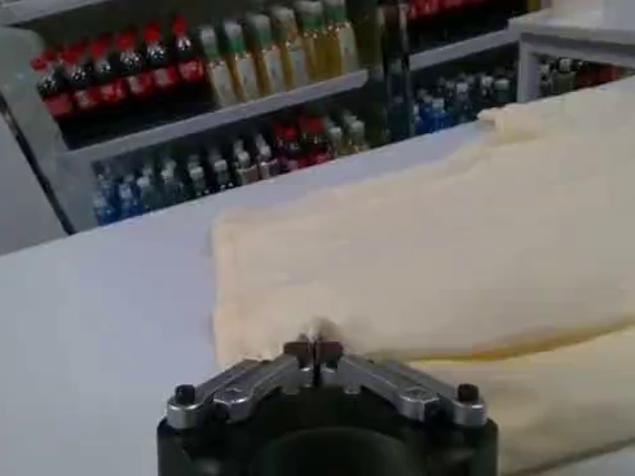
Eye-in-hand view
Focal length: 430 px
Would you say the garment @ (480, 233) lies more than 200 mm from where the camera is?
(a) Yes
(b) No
a
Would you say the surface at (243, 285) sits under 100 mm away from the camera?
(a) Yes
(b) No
b
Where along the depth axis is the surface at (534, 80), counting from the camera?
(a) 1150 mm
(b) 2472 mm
a
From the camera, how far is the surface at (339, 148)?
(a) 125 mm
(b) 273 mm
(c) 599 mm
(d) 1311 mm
d
